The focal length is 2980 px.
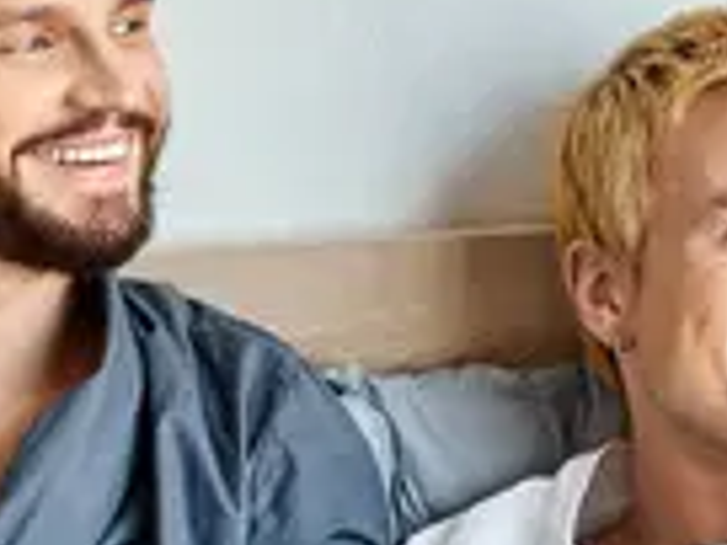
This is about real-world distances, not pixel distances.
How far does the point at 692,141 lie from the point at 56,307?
393 mm

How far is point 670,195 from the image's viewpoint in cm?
171

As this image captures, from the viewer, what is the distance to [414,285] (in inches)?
75.5

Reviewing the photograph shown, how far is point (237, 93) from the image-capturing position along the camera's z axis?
6.36ft

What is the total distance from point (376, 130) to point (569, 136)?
0.61 feet

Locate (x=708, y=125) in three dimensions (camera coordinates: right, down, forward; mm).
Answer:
(197, -84, 1699)

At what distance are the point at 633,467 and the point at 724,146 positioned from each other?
0.75 feet

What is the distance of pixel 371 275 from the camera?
1.92m

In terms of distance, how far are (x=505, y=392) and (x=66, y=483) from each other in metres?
0.31

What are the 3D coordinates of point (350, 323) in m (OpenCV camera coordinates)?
(-0.01, 0.03, 1.92)

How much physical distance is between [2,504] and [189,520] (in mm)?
109

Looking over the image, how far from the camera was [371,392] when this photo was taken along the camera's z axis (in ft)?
6.21

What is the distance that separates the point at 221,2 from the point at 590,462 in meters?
0.39

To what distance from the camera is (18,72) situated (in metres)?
1.69

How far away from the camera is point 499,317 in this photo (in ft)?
6.32

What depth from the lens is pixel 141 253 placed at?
1.90 meters

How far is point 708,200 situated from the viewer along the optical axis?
5.53 feet

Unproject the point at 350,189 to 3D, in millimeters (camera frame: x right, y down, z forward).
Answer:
(-8, -54, 1960)
